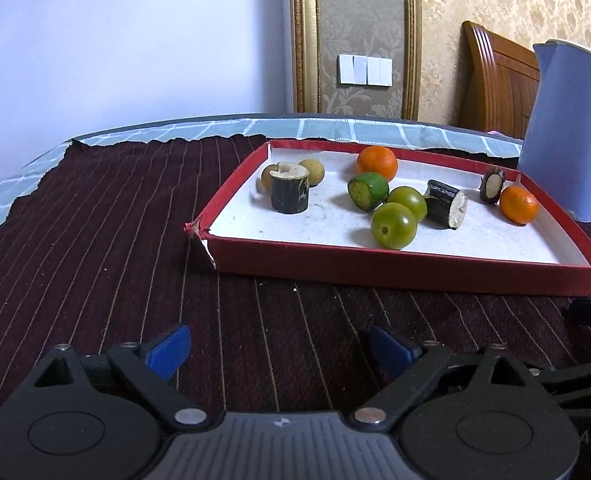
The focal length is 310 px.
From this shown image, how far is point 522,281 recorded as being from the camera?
163 mm

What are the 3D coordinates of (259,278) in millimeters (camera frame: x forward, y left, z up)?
(197, 23, -25)

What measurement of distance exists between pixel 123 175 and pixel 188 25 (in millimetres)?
648

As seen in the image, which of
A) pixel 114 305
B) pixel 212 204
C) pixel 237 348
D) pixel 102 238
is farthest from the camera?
pixel 102 238

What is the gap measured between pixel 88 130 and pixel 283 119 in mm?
708

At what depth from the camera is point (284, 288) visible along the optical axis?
0.189 m

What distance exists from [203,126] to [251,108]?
0.383 meters

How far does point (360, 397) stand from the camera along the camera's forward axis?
0.128 meters

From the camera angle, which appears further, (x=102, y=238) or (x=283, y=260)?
(x=102, y=238)

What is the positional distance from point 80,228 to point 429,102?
1.082 metres

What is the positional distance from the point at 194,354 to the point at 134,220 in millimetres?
169

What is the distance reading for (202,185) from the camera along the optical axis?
0.317 meters

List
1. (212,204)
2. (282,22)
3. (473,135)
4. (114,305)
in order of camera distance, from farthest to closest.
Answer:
(282,22), (473,135), (212,204), (114,305)

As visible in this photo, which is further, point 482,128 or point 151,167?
point 482,128

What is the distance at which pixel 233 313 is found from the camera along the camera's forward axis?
17.3cm

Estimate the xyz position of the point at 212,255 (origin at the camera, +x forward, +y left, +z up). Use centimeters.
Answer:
(18.4, 5.1, -0.9)

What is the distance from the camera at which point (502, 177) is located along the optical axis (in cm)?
26.4

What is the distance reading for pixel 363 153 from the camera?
30.1cm

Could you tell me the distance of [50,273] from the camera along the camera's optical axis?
19.7 centimetres

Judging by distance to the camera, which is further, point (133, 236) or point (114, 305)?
point (133, 236)

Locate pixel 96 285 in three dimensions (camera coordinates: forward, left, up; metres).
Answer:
(0.187, 0.144, -0.032)

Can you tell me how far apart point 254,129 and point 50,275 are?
1.336 ft

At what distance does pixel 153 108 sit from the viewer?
2.674 ft
